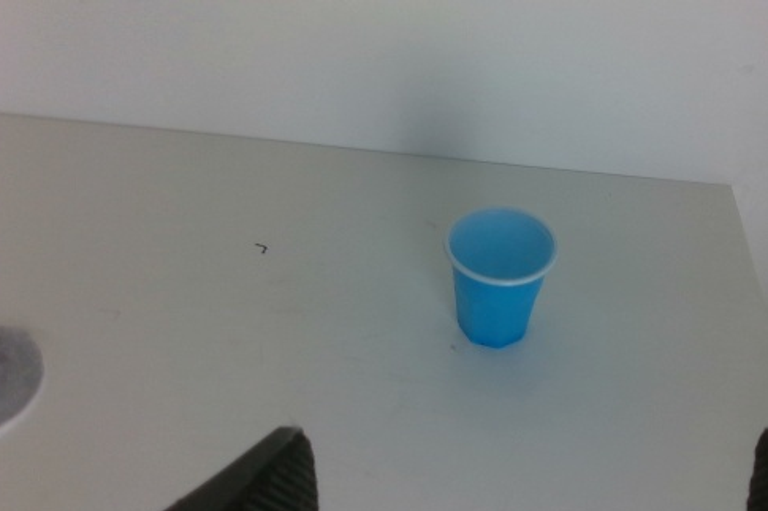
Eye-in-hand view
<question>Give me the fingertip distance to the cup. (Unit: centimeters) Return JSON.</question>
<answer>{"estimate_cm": 35.2}</answer>
